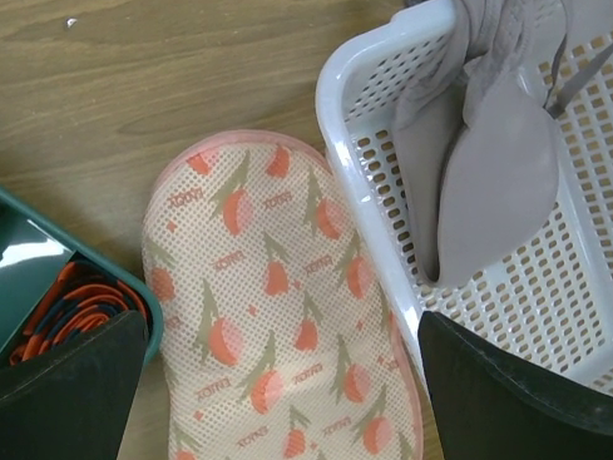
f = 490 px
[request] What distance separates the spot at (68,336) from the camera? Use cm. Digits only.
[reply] 28.4
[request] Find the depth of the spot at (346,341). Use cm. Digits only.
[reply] 34.5
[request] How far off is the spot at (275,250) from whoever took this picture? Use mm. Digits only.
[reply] 337
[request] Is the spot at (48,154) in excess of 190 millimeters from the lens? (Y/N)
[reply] Y
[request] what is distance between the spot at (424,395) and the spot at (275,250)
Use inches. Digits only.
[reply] 7.0
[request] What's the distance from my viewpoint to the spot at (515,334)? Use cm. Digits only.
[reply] 41.3
